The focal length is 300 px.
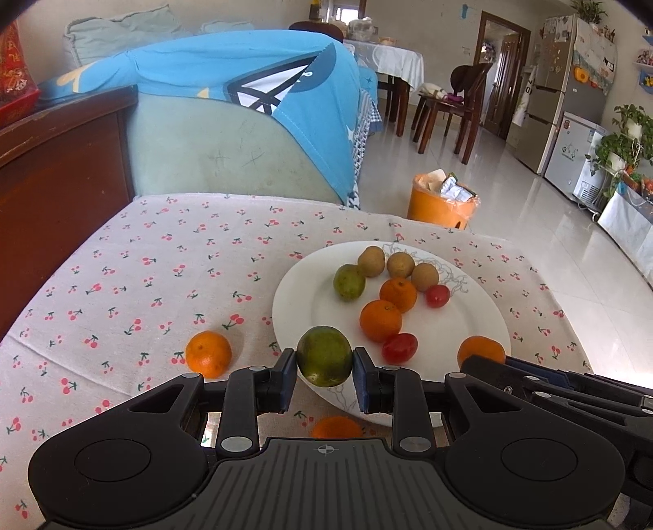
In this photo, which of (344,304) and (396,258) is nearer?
(344,304)

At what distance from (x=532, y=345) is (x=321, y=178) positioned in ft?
1.005

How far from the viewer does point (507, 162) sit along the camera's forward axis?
2.441m

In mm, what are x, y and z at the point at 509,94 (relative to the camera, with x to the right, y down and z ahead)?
(2816, -2909, 3416)

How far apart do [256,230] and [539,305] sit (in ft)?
1.118

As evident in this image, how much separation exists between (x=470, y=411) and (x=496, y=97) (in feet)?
18.357

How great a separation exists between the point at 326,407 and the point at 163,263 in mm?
212

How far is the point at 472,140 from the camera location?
1.800m

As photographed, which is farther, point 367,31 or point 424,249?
point 367,31

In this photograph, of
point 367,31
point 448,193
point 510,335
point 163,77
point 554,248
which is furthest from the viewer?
point 367,31

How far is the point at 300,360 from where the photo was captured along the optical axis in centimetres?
14.2

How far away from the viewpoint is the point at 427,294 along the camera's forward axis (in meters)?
0.263

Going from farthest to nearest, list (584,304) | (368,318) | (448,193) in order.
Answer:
(584,304), (448,193), (368,318)

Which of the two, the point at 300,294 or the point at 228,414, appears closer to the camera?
the point at 228,414

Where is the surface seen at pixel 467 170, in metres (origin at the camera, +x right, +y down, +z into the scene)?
(0.976, -0.781, 1.868)

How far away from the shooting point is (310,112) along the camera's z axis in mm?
311

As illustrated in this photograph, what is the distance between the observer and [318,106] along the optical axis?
307mm

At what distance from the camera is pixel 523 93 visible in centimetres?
240.8

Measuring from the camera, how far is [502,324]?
24.3 cm

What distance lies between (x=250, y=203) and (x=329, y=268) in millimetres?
165

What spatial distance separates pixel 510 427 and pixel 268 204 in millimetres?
368

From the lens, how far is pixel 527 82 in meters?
2.324

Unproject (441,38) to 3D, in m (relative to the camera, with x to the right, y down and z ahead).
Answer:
(1.654, -3.549, 3.139)
